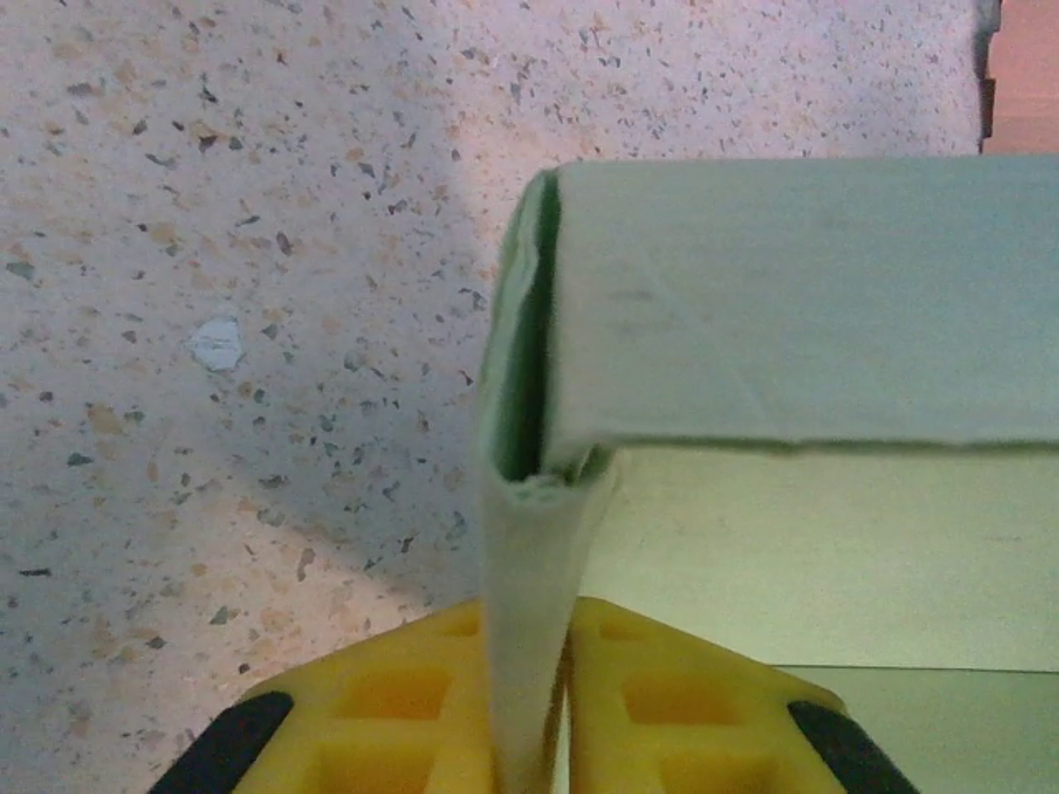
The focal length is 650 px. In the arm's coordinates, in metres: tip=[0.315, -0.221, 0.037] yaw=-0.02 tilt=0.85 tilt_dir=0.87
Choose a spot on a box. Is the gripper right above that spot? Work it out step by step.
Box: at (770, 417)
Where the gripper would land: (451, 605)
Gap right in the image ~ -0.014 m (measured in the arm's xy plane; from this camera angle, the point appears right of the landing spot)
Gap up in the image ~ 0.026 m
Image right, in the arm's axes = (cos(yaw), sin(yaw)) = (cos(-0.02), sin(-0.02)) = (1.000, -0.020)
Image up, in the arm's axes = (-sin(yaw), cos(yaw)) = (0.020, 1.000)
Move = gap right * image right + gap up * image up = -0.014 * (1.000, -0.020) + 0.026 * (0.020, 1.000) = (-0.013, 0.026) m
New position = tip + move = (0.315, -0.221) + (-0.013, 0.026) = (0.302, -0.195) m
Length of the move = sqrt((-0.013)**2 + 0.026**2) = 0.029 m
Lined up (within 0.02 m)? 0.029 >= 0.02, so no
